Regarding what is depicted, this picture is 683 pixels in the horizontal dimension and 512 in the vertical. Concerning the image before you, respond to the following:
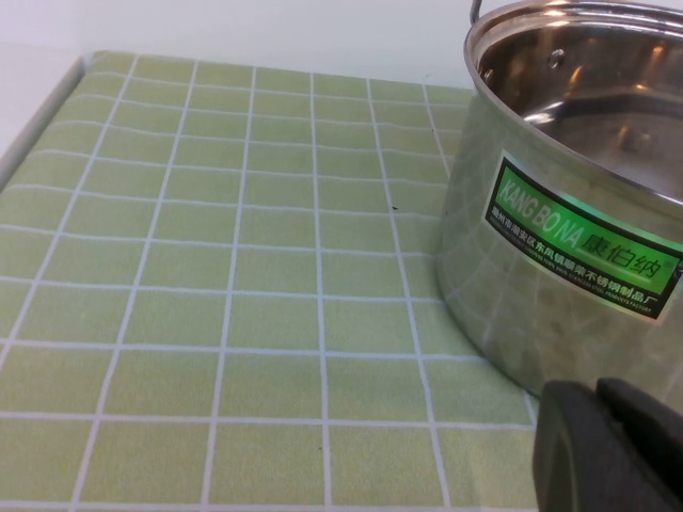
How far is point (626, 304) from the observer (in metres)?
0.265

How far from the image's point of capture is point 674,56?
0.391m

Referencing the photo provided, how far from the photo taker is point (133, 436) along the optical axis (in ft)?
0.902

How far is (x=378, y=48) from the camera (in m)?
0.561

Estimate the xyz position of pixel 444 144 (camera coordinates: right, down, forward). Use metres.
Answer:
(0.084, -0.095, 0.505)

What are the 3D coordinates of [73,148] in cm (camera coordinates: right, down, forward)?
(-18.3, -8.1, 44.9)

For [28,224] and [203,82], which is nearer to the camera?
[28,224]

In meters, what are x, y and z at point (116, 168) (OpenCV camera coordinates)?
(-0.148, -0.066, 0.436)

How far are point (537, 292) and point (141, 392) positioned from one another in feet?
0.602

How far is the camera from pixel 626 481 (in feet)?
0.257

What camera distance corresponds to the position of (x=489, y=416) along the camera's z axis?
0.986ft

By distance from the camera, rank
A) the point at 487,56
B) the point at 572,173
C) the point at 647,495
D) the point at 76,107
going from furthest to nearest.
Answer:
the point at 76,107 > the point at 487,56 > the point at 572,173 > the point at 647,495

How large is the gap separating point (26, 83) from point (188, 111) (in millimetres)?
126

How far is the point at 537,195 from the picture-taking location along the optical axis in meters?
0.269

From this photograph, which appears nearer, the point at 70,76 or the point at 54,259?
the point at 54,259

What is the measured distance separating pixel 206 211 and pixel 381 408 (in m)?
0.179

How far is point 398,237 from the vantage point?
40.4 cm

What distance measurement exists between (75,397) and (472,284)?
0.638ft

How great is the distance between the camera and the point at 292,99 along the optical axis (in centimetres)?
54.0

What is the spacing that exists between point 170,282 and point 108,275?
3.3 cm

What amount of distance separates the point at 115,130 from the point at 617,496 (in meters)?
0.460

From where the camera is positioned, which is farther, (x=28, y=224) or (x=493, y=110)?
(x=28, y=224)

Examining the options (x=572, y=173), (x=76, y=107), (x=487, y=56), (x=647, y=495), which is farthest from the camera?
(x=76, y=107)
